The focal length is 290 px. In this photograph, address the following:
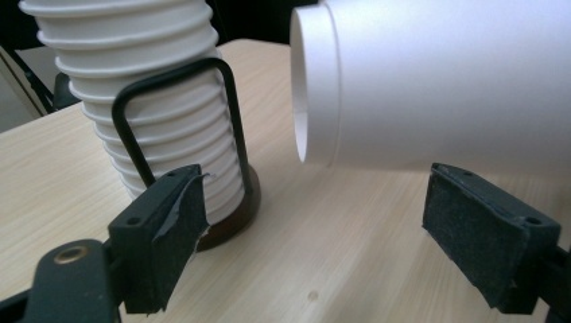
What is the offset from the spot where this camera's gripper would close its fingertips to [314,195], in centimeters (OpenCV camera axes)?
(1.5, 2.2, 13.6)

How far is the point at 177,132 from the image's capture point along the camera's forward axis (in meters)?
0.165

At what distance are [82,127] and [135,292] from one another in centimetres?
38.9

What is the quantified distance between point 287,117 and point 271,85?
9.9 cm

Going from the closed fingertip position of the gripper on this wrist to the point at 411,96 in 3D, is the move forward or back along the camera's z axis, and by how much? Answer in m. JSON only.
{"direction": "back", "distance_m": 0.021}

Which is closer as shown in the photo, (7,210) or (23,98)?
(7,210)

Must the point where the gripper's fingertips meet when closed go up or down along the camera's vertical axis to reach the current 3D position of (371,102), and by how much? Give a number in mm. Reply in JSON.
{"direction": "up", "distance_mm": 26}

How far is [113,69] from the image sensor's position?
0.449 ft

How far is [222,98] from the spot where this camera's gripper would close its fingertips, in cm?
9.8

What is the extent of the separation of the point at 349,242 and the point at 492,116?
13.8cm

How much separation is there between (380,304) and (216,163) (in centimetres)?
13.6

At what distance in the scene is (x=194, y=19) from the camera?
14.9 cm

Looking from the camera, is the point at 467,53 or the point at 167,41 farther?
the point at 167,41

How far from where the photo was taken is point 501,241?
0.067 metres

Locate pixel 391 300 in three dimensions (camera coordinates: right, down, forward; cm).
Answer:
(6.4, 8.4, 17.6)

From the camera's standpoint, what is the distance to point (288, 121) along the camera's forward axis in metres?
0.346

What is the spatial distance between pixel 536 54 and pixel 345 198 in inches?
6.62

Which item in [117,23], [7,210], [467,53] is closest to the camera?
[467,53]

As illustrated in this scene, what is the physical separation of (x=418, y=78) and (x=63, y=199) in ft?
1.019

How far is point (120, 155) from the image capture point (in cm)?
17.4

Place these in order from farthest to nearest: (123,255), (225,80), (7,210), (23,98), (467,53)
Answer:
1. (23,98)
2. (7,210)
3. (225,80)
4. (467,53)
5. (123,255)

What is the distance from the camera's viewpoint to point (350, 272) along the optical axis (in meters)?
0.193

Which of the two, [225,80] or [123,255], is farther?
[225,80]

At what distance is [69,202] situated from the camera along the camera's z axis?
265 millimetres

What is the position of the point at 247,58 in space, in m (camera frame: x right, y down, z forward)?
(-0.070, -0.187, 0.530)

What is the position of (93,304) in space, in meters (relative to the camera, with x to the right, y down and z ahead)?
(-0.033, 0.025, 0.050)

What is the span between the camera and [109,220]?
0.803 feet
